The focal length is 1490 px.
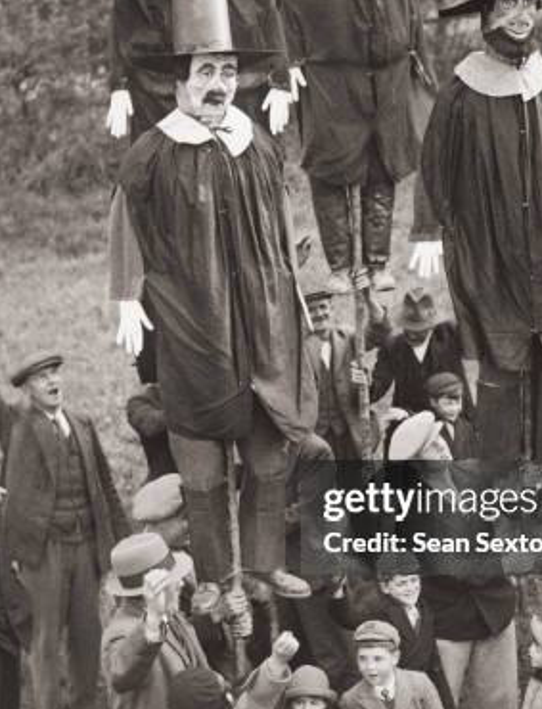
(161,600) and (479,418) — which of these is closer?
(161,600)

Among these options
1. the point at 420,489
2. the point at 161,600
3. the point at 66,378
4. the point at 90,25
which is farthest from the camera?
the point at 90,25

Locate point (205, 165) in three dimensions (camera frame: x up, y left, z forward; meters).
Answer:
(0.62, 0.21, 4.88)

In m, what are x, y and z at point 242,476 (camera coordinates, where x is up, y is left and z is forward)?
(-0.43, 0.10, 5.22)

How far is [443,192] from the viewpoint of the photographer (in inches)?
214

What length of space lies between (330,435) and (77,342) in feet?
6.47

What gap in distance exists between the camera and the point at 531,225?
5346 mm

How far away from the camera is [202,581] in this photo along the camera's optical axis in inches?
202

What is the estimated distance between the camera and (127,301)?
4.96 metres

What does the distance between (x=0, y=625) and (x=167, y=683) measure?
1.18m

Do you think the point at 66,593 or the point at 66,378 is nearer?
the point at 66,593

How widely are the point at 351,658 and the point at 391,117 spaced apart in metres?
2.29

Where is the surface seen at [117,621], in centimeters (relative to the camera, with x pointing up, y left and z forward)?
(-83, 48, 468)

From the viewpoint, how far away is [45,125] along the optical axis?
8.18 metres

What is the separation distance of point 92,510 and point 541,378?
1.83 meters

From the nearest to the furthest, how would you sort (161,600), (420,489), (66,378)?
1. (161,600)
2. (420,489)
3. (66,378)

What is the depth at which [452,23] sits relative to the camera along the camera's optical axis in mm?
9036

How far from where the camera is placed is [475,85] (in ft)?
17.5

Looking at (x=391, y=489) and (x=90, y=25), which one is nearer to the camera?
(x=391, y=489)

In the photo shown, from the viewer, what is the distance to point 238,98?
624cm

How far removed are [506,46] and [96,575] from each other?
2622mm

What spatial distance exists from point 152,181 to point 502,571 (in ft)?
6.00

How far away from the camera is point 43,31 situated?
8454mm
